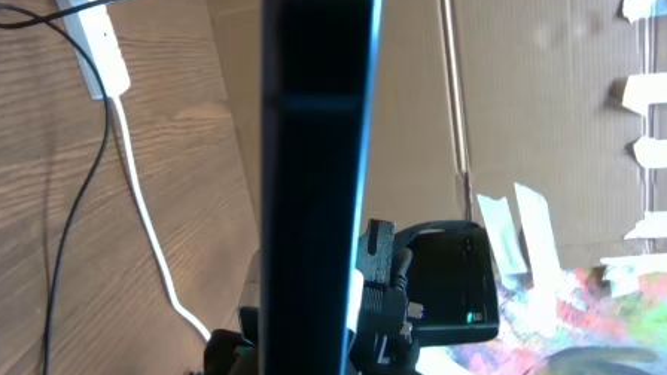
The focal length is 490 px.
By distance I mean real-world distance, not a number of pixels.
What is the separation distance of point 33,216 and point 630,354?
113.9 centimetres

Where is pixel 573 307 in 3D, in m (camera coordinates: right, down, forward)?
(0.491, 0.248, 1.042)

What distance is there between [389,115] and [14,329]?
74.1cm

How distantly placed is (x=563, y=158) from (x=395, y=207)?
0.32 meters

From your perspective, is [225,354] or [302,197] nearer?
[302,197]

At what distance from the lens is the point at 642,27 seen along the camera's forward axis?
0.88m

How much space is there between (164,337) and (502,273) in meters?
0.70

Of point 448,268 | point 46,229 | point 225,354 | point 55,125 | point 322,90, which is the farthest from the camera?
point 55,125

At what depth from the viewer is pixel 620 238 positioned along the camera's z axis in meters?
0.99

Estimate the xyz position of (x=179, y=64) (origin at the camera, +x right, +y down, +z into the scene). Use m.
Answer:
(-0.259, -0.206, 0.794)

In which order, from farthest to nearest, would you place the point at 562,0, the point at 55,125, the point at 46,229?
the point at 562,0, the point at 55,125, the point at 46,229

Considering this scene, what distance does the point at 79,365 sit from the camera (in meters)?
0.48

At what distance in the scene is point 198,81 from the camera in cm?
86.6

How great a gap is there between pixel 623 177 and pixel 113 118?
893 mm

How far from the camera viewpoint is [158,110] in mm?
708

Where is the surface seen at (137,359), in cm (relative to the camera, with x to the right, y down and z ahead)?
(-24.6, 21.7, 57.8)

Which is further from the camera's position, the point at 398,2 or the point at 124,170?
the point at 398,2

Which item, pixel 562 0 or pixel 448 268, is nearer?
pixel 448 268

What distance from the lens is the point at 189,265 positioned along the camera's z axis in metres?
0.74

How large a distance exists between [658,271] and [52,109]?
108.3cm

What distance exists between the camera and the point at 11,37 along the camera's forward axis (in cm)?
44.9

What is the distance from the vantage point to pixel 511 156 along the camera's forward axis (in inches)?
38.13

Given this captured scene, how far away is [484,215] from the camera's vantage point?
100.5 centimetres
